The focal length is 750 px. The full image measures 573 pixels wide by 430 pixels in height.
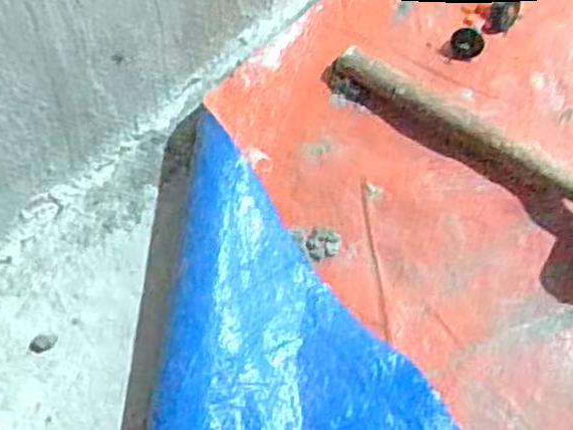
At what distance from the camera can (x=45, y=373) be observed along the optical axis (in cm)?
60.8

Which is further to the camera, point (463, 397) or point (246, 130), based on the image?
point (246, 130)

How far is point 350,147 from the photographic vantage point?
716 millimetres

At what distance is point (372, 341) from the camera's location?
2.026 feet

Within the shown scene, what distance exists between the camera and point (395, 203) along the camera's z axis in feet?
2.23

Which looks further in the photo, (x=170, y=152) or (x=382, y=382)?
(x=170, y=152)

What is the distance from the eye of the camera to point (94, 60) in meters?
0.60

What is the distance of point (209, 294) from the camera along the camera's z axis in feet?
1.95

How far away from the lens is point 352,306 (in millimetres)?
637

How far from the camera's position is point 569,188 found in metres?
0.66

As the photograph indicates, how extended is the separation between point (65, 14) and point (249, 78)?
0.23 meters

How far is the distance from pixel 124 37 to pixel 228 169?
0.453ft

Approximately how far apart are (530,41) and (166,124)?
0.39m

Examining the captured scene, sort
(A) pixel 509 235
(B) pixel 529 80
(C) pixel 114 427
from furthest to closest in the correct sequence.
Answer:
1. (B) pixel 529 80
2. (A) pixel 509 235
3. (C) pixel 114 427

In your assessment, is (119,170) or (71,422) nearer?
(71,422)

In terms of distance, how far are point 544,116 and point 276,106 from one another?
261mm

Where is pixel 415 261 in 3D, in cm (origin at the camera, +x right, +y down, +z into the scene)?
(11.2, 4.1, 65.4)

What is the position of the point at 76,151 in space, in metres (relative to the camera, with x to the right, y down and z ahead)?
(-0.182, -0.055, 0.646)

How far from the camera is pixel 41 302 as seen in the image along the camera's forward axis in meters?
0.64

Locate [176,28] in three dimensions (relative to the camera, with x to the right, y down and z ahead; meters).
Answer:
(-0.098, -0.165, 0.663)

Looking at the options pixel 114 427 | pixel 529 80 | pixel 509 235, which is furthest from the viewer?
pixel 529 80

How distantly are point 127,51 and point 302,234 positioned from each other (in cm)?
21.6

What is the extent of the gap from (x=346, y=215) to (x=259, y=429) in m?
0.21
